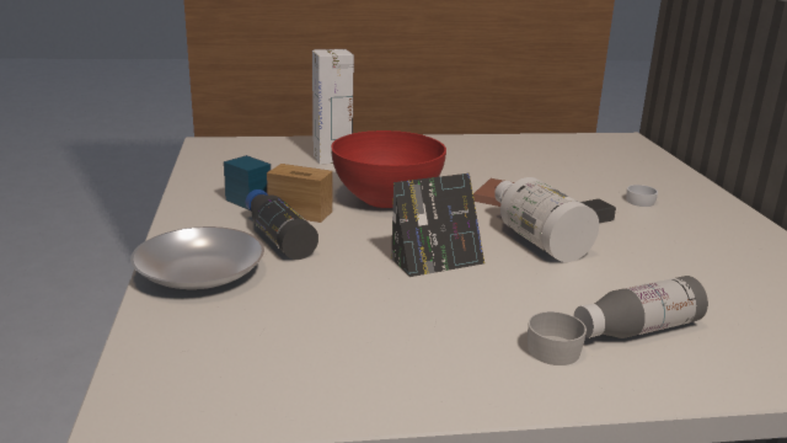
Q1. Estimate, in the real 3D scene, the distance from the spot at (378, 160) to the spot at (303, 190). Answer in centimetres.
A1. 16.9 cm.

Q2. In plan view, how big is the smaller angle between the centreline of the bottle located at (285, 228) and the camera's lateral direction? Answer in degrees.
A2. 60°.

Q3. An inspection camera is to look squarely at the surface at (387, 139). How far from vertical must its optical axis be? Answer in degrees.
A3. 83°.

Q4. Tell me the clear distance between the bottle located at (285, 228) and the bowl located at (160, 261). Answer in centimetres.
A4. 1.9 cm.

